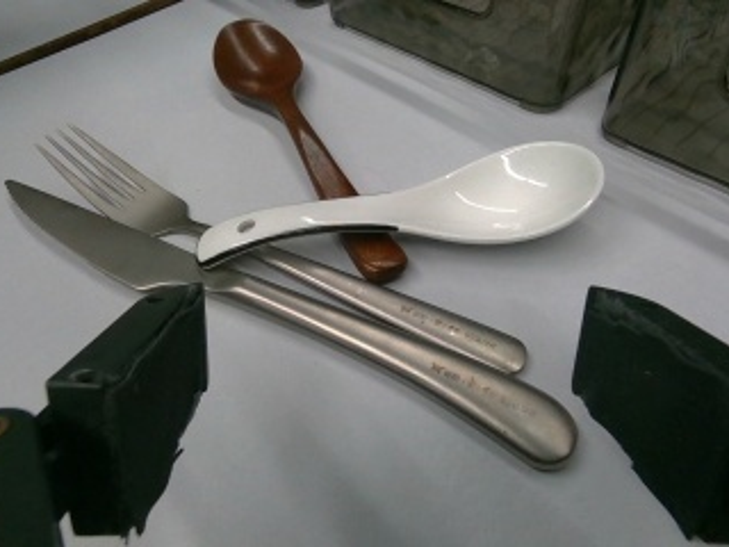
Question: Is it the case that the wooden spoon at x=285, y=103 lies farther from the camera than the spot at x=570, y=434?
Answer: yes

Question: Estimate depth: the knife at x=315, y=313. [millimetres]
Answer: 150 mm

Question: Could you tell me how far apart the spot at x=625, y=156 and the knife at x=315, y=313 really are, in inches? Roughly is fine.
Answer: 5 in

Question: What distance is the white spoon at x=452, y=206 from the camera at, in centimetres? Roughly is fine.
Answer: 17 cm

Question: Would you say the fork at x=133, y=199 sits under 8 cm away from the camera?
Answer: no

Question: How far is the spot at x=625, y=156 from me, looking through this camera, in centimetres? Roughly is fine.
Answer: 19 cm

